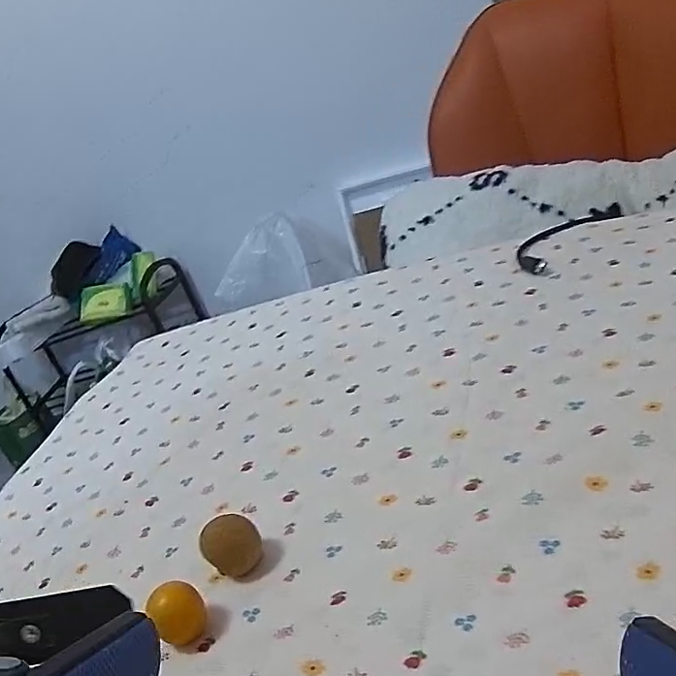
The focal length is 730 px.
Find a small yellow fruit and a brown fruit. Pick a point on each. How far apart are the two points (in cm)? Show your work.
Small yellow fruit: at (174, 605), depth ≈ 26.4 cm
Brown fruit: at (233, 544), depth ≈ 29.1 cm
Difference in the image plane ≈ 2.8 cm
Depth difference = 29.1 - 26.4 = 2.7 cm
Total distance = √(difference in the image plane² + depth difference²) = √(2.8² + 2.7²) = 3.9 cm
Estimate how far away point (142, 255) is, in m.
1.81
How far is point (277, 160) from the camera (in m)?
1.71
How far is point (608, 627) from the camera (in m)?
0.22
